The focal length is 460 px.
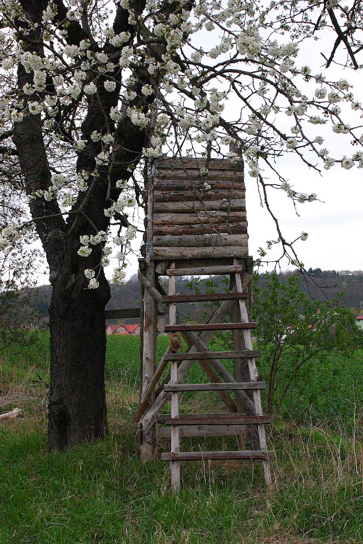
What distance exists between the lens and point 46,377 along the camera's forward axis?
9727 mm

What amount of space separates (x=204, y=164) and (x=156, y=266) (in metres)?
1.65

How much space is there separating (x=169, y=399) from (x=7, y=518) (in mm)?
2012

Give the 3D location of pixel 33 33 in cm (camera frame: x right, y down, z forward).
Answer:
(-192, -311, 595)

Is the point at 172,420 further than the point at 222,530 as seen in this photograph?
Yes

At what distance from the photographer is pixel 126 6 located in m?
5.25

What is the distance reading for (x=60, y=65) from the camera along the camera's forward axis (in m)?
5.38

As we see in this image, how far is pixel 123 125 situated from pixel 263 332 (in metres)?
3.67

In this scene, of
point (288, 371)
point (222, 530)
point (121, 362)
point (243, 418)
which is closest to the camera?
point (222, 530)

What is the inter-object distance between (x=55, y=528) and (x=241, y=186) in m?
4.45

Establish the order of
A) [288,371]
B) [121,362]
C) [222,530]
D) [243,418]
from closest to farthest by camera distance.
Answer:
[222,530] < [243,418] < [288,371] < [121,362]

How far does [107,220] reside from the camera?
20.2 ft

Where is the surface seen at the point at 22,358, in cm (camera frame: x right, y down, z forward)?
(-400, 218, 1145)

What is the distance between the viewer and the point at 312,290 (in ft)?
25.1

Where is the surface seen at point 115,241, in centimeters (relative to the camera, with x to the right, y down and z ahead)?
(-66, -31, 457)

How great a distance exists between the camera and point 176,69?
4.87 metres

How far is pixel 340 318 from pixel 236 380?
198 centimetres

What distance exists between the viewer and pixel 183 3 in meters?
4.94

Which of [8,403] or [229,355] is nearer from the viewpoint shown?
[229,355]

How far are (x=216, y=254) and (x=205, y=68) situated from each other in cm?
212

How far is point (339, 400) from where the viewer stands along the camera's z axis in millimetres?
8312

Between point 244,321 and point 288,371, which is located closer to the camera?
point 244,321

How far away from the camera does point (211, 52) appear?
5.06 metres
